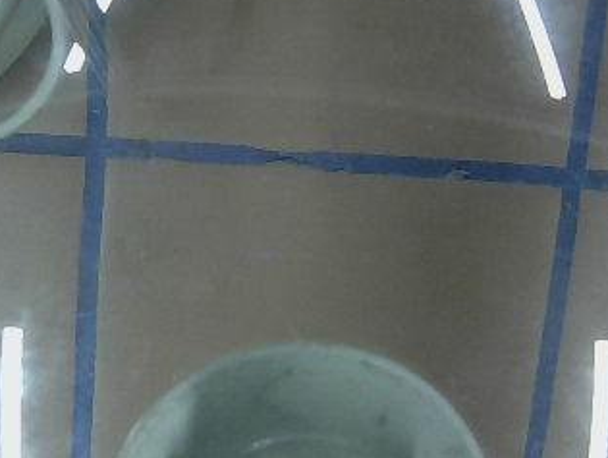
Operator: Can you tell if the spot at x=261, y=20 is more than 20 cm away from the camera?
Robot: Yes.
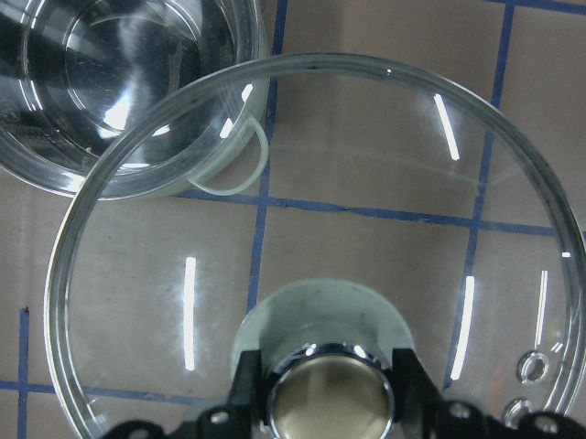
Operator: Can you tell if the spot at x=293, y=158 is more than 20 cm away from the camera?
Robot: Yes.
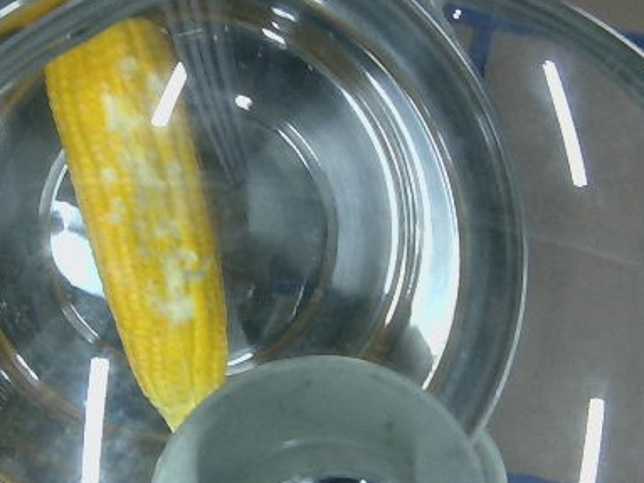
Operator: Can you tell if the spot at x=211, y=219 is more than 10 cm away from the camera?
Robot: Yes.
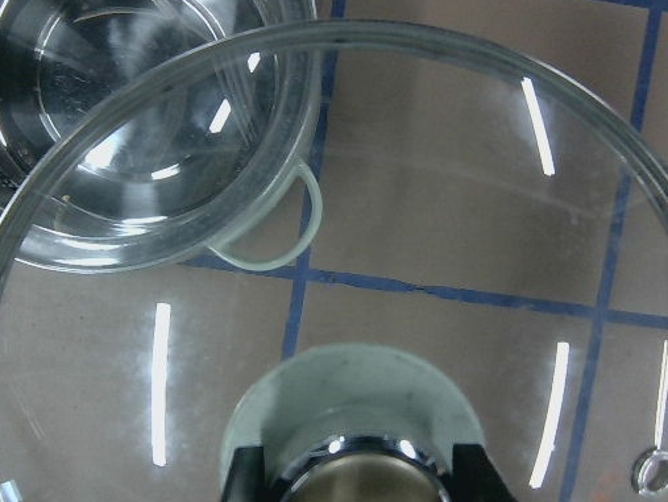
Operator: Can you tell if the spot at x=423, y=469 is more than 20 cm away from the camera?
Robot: No.
